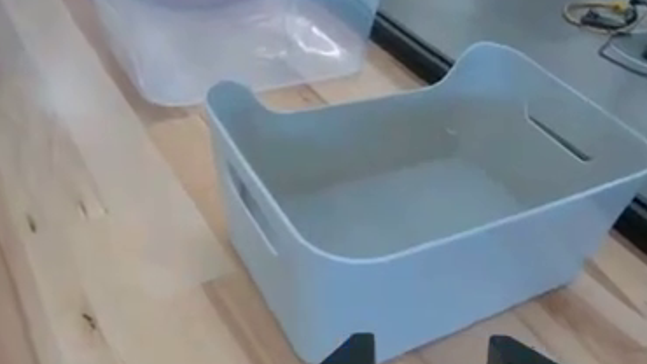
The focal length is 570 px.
> Is the white bin at (x=429, y=205) still farther away than 40 cm along the line the tool tip is pointing? Answer yes or no.
No
